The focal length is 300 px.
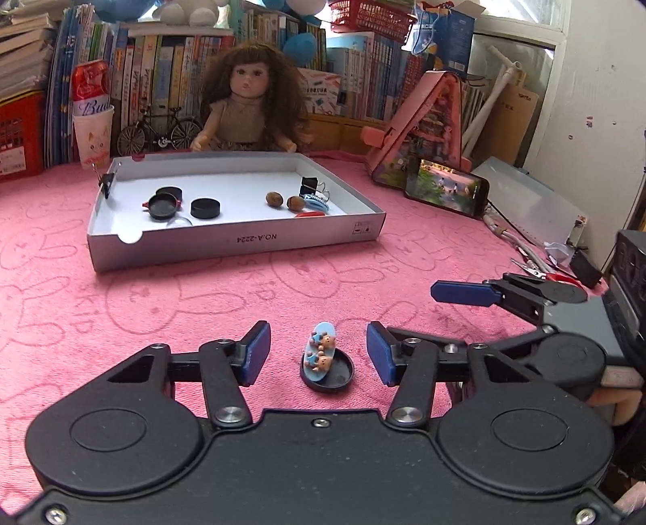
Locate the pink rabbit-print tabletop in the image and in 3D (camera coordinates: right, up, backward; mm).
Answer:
(202,299), at (-88, -33, -210)

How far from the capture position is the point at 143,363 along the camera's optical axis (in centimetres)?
8.2

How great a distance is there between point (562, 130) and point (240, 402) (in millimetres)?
881

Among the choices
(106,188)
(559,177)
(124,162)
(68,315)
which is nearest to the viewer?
(68,315)

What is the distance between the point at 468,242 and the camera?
1.368 feet

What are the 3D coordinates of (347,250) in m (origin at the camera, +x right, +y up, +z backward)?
(0.027, 0.004, -0.317)

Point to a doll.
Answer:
(250, 109)

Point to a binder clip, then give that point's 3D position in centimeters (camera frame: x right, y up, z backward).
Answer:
[309,187], at (-1.5, 8.9, -39.2)

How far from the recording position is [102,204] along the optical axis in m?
0.252

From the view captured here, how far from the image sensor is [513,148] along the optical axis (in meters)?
0.686

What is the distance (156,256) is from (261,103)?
0.354 metres

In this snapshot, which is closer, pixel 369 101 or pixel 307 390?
pixel 307 390

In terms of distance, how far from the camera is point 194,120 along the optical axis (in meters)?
0.498

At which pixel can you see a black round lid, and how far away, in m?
(327, 370), 0.173 m

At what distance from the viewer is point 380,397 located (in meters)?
0.173

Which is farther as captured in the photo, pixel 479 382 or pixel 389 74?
pixel 389 74

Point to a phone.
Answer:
(446, 191)

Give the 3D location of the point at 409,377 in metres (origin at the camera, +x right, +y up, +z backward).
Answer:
(0.025, -0.034, -0.076)

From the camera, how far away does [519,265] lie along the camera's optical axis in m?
0.386

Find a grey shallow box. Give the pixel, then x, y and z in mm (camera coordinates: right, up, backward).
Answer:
(226, 246), at (-82, 6, -253)

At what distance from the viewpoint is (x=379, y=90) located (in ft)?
2.218

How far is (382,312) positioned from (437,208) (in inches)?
13.48

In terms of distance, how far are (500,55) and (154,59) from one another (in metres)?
0.901
